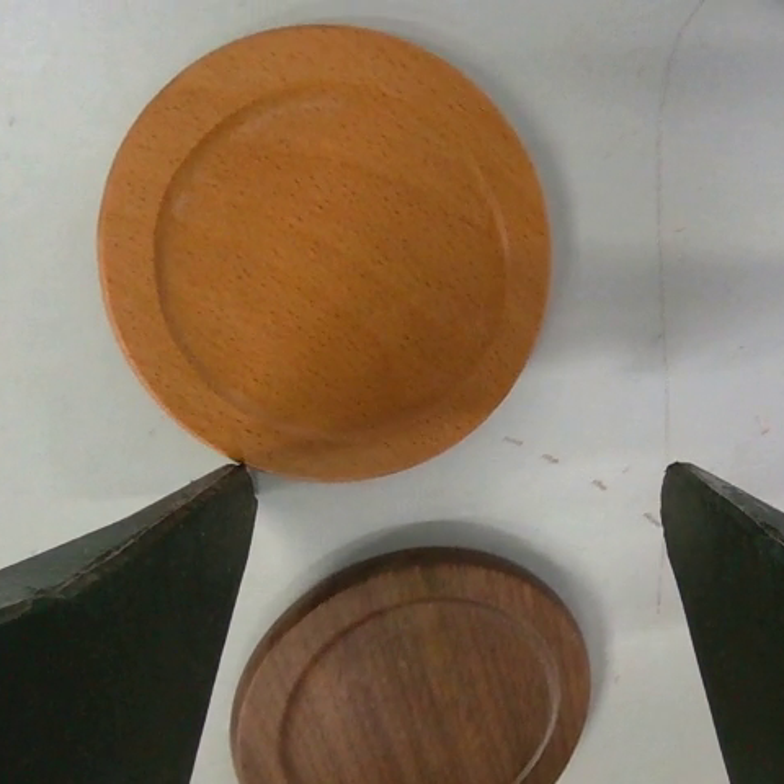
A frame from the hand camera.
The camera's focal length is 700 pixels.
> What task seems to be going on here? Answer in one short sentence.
A gripper seems to be reaching down to pick up or arrange round wooden coasters.
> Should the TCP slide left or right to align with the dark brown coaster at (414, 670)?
Hmm, left.
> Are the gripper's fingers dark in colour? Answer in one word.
Yes
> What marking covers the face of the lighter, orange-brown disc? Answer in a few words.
Small dark wood-grain flecks
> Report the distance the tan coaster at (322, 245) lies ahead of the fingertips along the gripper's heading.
About 0.030 metres along the axis.
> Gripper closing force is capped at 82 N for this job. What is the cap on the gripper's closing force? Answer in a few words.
82 N
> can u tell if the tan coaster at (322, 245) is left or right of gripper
Left, no doubt.
